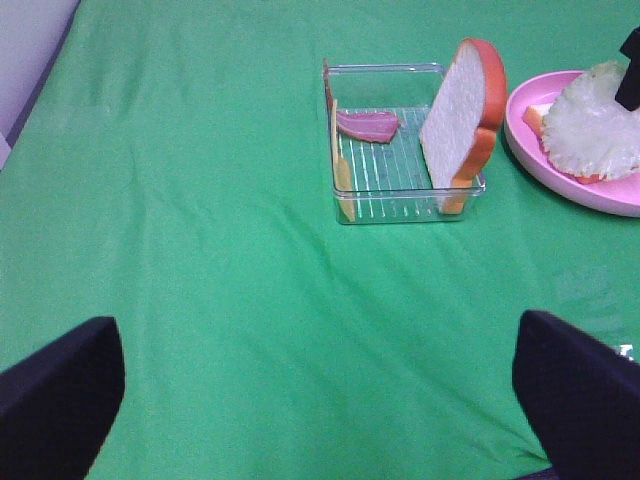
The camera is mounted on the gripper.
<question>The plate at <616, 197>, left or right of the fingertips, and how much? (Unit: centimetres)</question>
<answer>right by 27.2</answer>
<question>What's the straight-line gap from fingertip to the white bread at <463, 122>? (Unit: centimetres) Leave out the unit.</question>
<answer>34.3</answer>
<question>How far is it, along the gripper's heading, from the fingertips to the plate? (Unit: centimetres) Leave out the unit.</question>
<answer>31.8</answer>
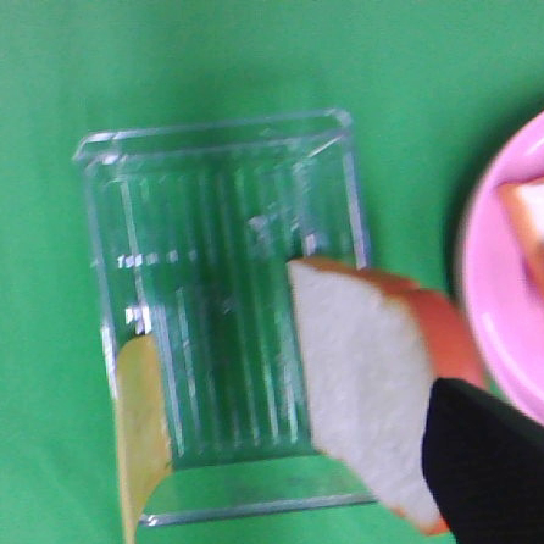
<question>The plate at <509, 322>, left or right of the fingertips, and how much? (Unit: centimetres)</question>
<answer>right by 18.6</answer>
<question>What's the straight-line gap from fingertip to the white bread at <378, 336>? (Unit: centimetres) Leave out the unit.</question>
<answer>14.5</answer>
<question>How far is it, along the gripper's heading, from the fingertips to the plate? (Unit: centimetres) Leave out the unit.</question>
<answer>20.3</answer>
